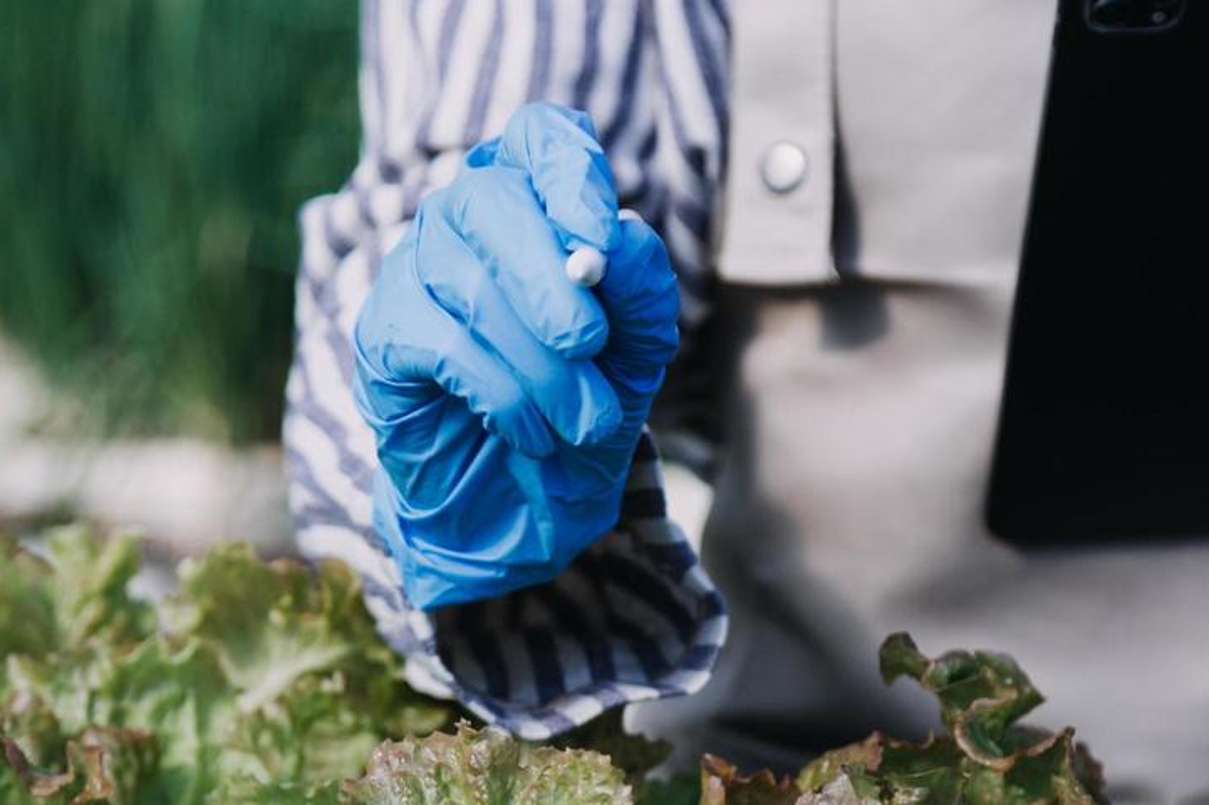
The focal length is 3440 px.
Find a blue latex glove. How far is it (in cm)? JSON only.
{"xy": [510, 363], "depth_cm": 90.2}
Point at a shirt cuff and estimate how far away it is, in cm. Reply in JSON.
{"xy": [565, 626], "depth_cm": 101.0}
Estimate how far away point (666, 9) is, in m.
1.064
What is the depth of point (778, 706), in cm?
110.5
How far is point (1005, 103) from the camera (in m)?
1.058
